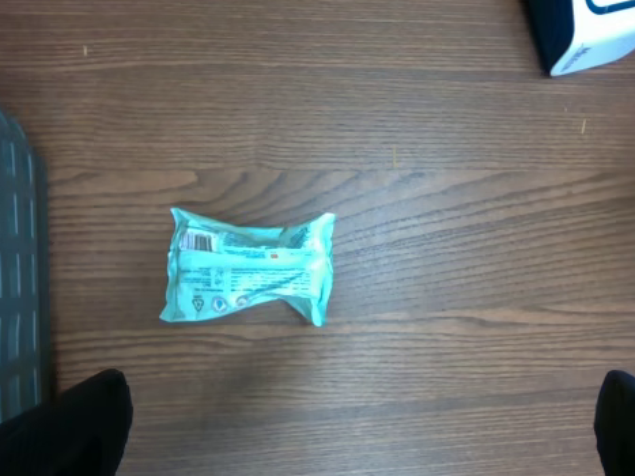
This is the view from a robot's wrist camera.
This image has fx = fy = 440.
The distance between the camera and the point at <630, 420> comes out to 71mm.
The depth gap between the point at <7, 286> and the farther point at <427, 260> is 96mm.
Measured from the camera, the point at <555, 275> is 374mm away.
A string stretched from the point at <427, 260> to the point at <7, 286> would measure 289mm.
The camera is separated from the point at <314, 63> by 375mm.
The Euclidean distance from the point at <555, 275> to the point at <184, 104> measures 347mm.
